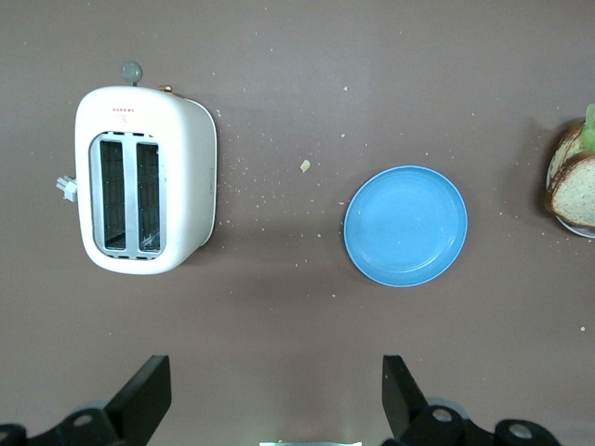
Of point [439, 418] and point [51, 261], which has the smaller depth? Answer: point [439, 418]
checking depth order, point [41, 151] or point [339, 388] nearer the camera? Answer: point [41, 151]
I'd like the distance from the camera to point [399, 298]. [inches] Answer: 24.5
